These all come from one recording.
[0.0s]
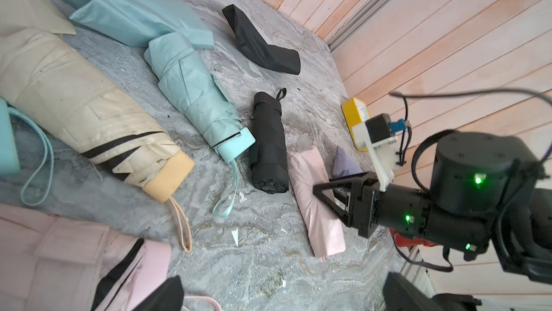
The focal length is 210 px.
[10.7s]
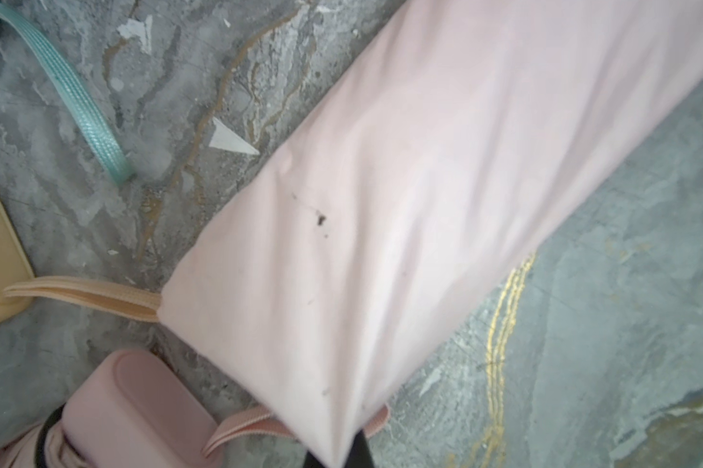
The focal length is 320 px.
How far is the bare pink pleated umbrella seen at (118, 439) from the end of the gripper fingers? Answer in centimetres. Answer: 6.9 centimetres
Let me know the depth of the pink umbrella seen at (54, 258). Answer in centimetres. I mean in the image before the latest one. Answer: 12.7 centimetres
